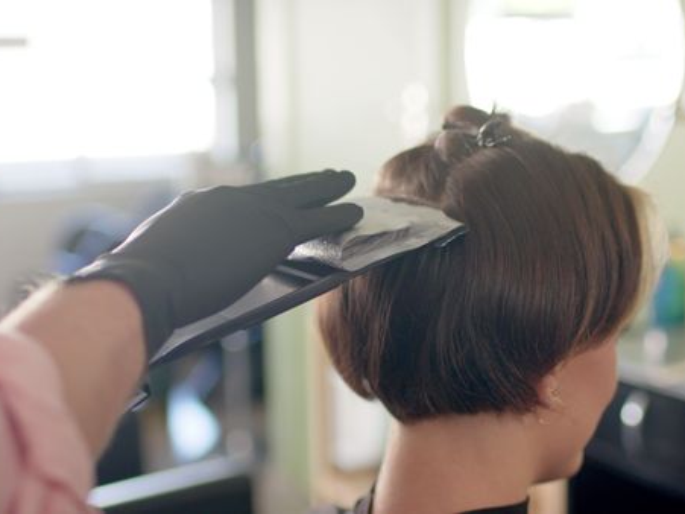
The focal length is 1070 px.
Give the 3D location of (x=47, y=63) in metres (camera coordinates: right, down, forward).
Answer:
(-1.23, -0.81, 4.48)

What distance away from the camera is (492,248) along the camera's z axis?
96 centimetres

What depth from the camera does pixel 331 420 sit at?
3.22 metres

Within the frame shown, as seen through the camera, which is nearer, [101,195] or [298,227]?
[298,227]

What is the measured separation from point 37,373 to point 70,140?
4.20 meters

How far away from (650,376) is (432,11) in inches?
59.8

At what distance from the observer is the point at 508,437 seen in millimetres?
1066

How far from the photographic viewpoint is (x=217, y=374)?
4.67 m

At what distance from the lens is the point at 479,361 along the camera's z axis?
0.99 m

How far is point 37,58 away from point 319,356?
2123 mm

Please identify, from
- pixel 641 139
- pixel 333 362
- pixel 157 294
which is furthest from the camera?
pixel 641 139

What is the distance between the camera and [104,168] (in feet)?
15.7

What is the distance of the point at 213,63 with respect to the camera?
4551mm

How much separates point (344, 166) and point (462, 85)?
0.46 meters

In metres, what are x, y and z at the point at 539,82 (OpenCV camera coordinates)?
(0.56, -0.49, 3.02)

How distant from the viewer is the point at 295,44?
329 cm

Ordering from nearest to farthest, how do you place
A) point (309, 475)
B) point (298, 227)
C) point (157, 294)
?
point (157, 294) → point (298, 227) → point (309, 475)

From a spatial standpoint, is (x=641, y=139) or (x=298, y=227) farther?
(x=641, y=139)

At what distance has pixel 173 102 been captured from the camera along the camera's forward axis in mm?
4719

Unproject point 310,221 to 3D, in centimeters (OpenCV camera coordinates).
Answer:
(-3, -3, 88)

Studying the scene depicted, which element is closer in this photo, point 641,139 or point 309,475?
point 641,139

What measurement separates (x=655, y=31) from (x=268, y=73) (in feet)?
4.16

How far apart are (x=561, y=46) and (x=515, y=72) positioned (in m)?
0.18
